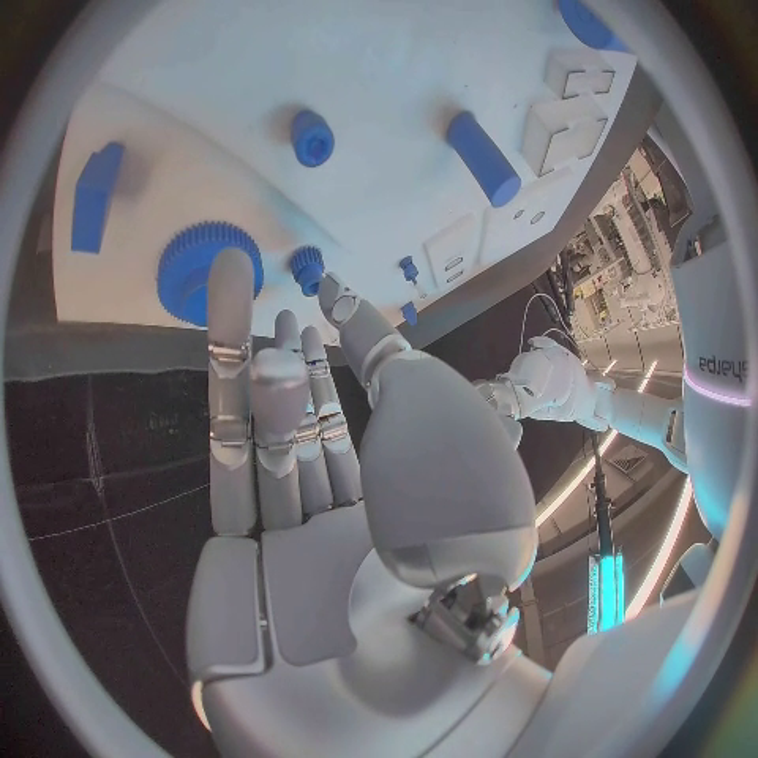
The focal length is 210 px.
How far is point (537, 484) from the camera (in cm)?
106.0
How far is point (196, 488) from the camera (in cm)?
50.4
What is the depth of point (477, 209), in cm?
15.6
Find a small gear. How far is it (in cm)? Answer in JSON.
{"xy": [305, 264], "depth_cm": 12.4}
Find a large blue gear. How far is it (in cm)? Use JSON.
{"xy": [188, 270], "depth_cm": 7.5}
